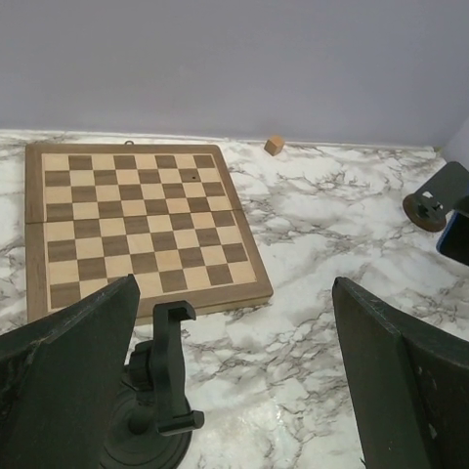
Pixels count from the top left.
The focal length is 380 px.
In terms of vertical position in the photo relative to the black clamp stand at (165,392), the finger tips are further up.
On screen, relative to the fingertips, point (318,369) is lower.
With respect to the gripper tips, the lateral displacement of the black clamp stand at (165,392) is 4.3cm to the left.
